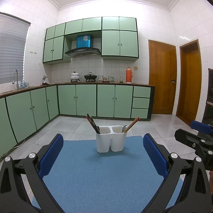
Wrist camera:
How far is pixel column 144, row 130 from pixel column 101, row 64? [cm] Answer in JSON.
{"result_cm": 180.1}
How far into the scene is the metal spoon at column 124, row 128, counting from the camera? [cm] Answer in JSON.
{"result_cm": 48.6}
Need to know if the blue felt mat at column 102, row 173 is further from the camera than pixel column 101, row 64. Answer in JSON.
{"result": false}
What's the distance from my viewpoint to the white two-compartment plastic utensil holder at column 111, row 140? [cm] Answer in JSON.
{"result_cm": 46.0}
